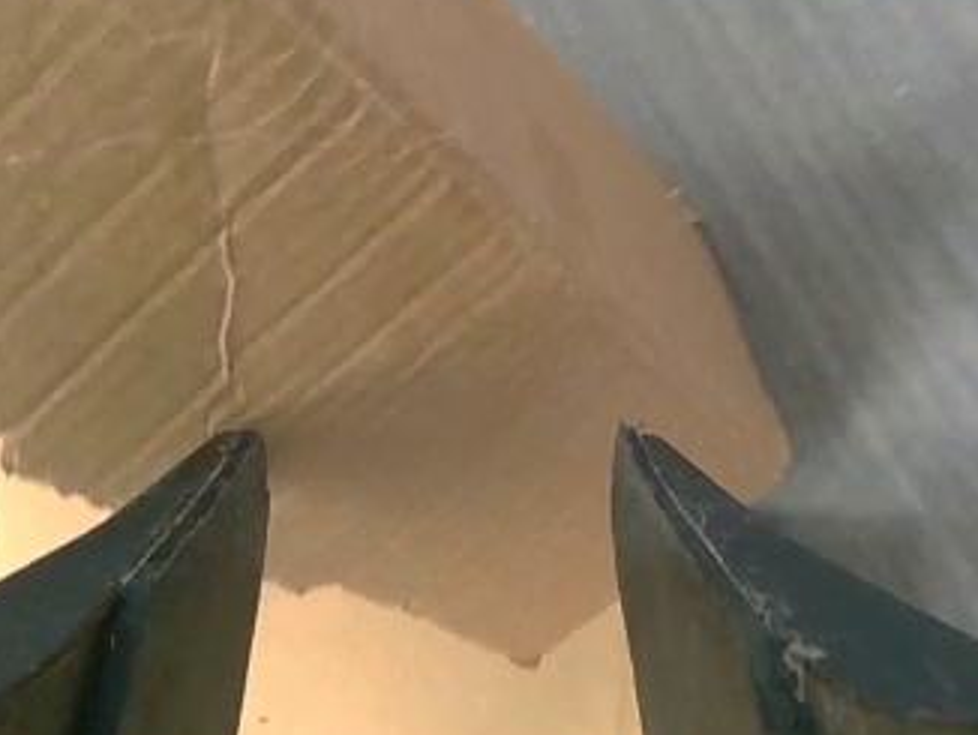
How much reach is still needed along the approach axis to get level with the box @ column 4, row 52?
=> 0.008 m.
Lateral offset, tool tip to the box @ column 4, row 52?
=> Left by 0.040 m.
